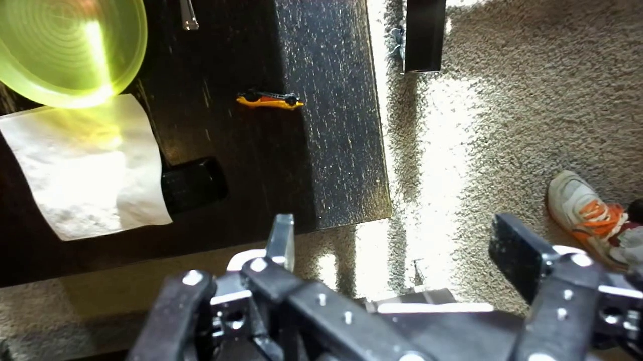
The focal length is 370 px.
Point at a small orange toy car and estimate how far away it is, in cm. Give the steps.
Location: (270, 102)
Edge pixels: (236, 97), (302, 101)
Span in pixels = sqrt((302 - 236)**2 + (101 - 97)**2) = 66 px
Real span ~ 7.3 cm
Distance = focal length * real span / span in pixels = 370 * 7.3 / 66 = 40.9 cm
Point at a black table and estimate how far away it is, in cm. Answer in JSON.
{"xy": [346, 165], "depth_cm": 46.3}
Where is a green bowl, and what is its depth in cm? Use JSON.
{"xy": [71, 50], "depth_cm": 40.0}
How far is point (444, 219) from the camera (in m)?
0.943
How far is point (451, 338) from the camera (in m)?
0.086
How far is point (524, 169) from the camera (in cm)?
90.8
